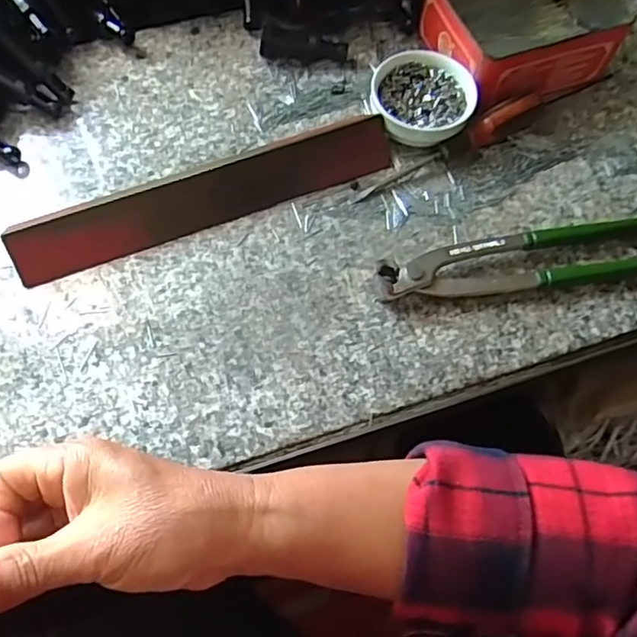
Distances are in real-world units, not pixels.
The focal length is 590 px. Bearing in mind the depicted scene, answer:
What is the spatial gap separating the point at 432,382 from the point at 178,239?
0.189m

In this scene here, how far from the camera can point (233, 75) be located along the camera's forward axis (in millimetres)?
462

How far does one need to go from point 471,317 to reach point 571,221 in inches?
4.24

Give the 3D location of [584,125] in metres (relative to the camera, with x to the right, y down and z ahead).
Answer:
(0.197, -0.142, 0.463)

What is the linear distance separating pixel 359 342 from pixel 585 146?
0.234 m

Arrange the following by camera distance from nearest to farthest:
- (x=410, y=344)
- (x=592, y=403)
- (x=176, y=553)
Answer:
(x=176, y=553)
(x=410, y=344)
(x=592, y=403)

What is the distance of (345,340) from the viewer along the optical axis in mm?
369

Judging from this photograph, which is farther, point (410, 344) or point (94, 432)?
point (410, 344)

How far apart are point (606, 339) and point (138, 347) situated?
0.962 ft

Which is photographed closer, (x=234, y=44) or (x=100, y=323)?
(x=100, y=323)

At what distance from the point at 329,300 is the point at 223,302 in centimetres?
6.8

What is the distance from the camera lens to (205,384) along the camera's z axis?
349 millimetres

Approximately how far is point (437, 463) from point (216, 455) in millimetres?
129

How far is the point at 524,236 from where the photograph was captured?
0.397 meters

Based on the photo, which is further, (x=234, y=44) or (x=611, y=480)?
(x=234, y=44)

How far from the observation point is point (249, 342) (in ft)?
1.190

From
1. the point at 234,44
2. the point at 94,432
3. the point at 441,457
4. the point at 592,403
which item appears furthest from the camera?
the point at 592,403

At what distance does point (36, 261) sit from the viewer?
36.1 centimetres

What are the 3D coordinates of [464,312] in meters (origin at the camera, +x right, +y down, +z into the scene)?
(0.093, -0.003, 0.385)

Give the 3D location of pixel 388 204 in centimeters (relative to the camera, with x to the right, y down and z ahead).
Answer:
(4.7, -7.8, 41.6)

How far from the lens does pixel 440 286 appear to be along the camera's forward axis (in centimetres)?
38.0

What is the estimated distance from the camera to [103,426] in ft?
1.091

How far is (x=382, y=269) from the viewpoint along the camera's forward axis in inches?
14.76
